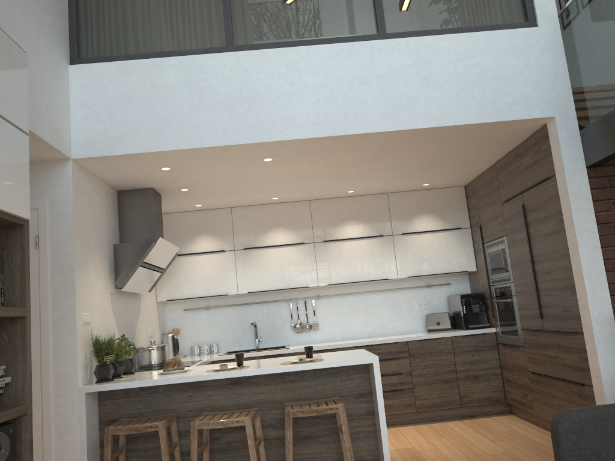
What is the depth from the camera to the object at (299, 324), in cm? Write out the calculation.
Opposite edges: (296, 301), (301, 332)
Real size parallel to the image plane ≈ 35.4 cm
Size in pixels = √((301 − 296)² + (332 − 301)²) = 31 px
Focal length ≈ 530 px
Distance from the camera = focal length × real size / size in pixels = 530 × 35.4 / 31 = 605.2 cm
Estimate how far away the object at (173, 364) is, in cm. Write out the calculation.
Opposite edges: (162, 369), (185, 366)
Real size parallel to the image plane ≈ 16.7 cm
Size in pixels = √((185 − 162)² + (369 − 366)²) = 23 px
Distance from the camera = focal length × real size / size in pixels = 530 × 16.7 / 23 = 384.8 cm
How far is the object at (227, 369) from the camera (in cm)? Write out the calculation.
Opposite edges: (207, 370), (248, 368)
Real size parallel to the image plane ≈ 29.1 cm
Size in pixels = √((248 − 207)² + (370 − 368)²) = 41 px
Distance from the camera = focal length × real size / size in pixels = 530 × 29.1 / 41 = 376.2 cm
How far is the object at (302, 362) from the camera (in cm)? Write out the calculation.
Opposite edges: (280, 363), (323, 359)
Real size parallel to the image plane ≈ 29.6 cm
Size in pixels = √((323 − 280)² + (363 − 359)²) = 43 px
Distance from the camera = focal length × real size / size in pixels = 530 × 29.6 / 43 = 364.8 cm
